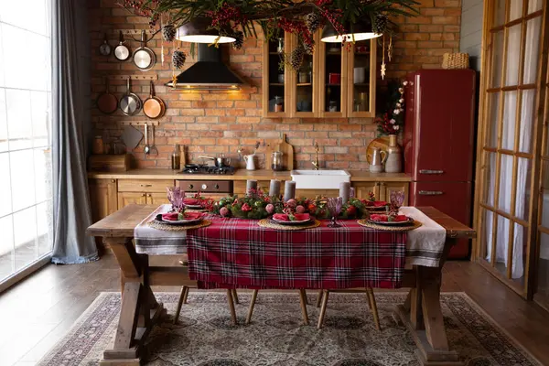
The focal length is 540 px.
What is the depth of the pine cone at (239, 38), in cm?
309.4
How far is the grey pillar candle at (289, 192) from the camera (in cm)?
350.8
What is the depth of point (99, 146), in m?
5.768
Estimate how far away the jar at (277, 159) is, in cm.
579.3
